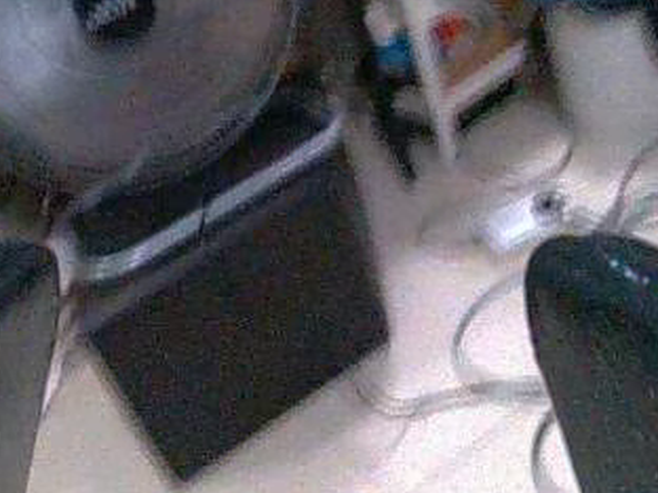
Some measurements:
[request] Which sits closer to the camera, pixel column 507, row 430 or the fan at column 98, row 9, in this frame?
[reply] The fan at column 98, row 9.
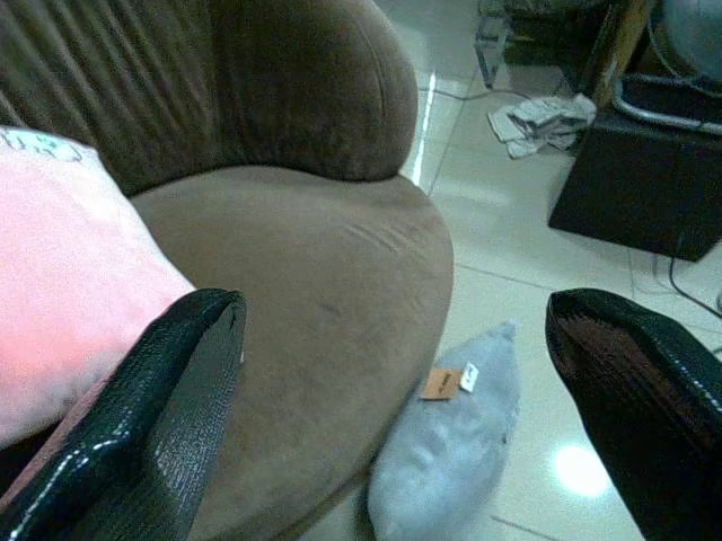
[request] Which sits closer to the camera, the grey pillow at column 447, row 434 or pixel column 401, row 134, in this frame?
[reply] The grey pillow at column 447, row 434.
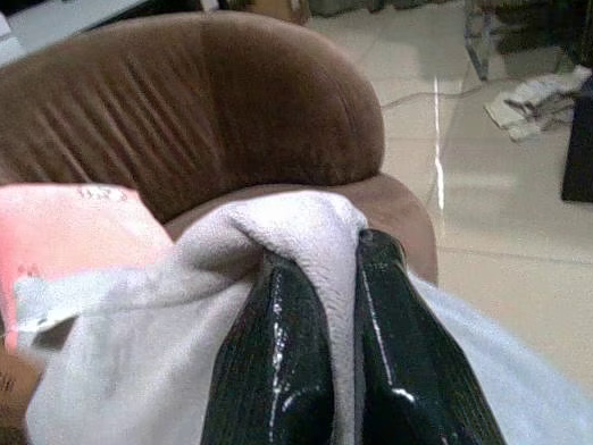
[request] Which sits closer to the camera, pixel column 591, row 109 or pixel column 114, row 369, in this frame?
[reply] Pixel column 114, row 369.
